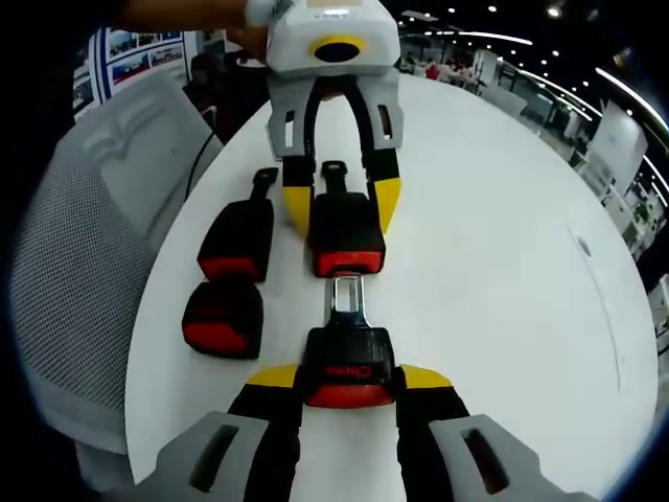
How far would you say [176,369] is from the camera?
0.388ft

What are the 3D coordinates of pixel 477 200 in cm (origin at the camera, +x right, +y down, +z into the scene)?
(17.7, -7.7, 24.4)

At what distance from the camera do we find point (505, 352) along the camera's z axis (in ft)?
0.45

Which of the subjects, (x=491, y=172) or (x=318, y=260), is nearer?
(x=318, y=260)

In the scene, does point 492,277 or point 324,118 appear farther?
point 324,118

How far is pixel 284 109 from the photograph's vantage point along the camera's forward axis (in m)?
0.13

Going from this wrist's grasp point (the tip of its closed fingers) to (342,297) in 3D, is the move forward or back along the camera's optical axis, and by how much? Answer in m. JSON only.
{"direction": "forward", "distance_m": 0.035}

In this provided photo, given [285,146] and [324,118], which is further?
[324,118]

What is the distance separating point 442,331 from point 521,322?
9.1 cm

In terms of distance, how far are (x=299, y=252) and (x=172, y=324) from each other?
0.13 metres

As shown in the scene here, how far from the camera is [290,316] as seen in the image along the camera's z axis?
152 millimetres

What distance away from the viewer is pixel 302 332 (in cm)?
14.6

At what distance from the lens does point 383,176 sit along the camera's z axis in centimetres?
16.4

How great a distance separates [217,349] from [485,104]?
143.9 centimetres

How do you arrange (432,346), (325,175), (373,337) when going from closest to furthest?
(373,337) < (432,346) < (325,175)

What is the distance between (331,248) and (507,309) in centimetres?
16.7

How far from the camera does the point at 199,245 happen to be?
185 millimetres

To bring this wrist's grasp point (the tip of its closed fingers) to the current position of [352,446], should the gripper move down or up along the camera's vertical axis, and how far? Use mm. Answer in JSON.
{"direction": "down", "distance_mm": 55}

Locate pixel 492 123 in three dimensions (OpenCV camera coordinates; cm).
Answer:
(52.7, -47.2, 53.1)

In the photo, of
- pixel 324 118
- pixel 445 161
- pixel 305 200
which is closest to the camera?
pixel 305 200

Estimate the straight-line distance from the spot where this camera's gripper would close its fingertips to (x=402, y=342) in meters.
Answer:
0.04

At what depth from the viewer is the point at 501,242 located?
204 millimetres

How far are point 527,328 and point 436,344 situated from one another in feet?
0.34

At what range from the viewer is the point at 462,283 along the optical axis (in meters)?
0.17

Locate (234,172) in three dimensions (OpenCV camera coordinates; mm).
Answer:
(-142, -116, 255)

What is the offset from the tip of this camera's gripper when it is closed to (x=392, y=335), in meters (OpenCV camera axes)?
(0.032, -0.008, 0.022)

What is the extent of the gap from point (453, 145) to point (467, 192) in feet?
0.52
